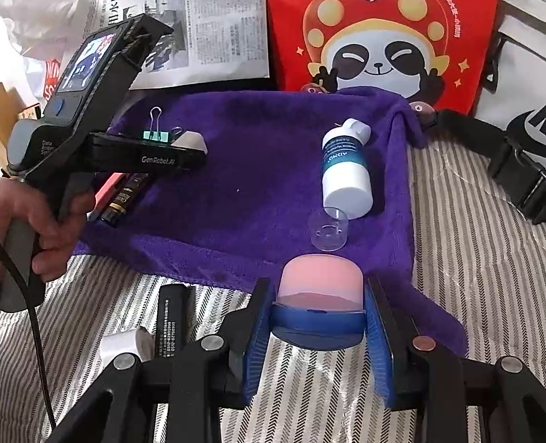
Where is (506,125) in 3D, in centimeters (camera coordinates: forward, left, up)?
(22.4, -23.6, 9.8)

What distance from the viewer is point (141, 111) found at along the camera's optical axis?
0.348 metres

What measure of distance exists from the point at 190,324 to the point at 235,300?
0.120 ft

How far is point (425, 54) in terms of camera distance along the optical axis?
23.0cm

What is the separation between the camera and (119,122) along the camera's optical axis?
32.7 centimetres

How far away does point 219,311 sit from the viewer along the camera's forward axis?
0.639 feet

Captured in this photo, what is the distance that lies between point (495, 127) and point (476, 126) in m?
0.022

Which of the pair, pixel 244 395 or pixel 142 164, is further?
pixel 142 164

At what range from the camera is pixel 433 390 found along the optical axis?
2.19 inches

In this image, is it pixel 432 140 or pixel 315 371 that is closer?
pixel 315 371

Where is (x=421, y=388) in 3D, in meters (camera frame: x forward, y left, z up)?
(0.061, -0.037, -0.044)

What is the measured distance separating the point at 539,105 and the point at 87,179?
0.373m

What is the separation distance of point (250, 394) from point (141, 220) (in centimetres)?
22.3

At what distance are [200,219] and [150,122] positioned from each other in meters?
0.191

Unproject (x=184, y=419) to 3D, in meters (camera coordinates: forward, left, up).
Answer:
(0.054, 0.022, -0.044)

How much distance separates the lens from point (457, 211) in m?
0.215

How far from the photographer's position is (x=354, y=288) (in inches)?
4.29

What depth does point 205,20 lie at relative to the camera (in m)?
0.265

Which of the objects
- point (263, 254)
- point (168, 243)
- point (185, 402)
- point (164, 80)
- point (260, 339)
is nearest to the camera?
point (185, 402)

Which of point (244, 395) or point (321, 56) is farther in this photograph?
point (321, 56)

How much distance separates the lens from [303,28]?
25.4 cm

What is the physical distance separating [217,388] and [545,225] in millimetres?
286

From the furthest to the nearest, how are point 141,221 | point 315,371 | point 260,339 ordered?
point 141,221 > point 315,371 > point 260,339
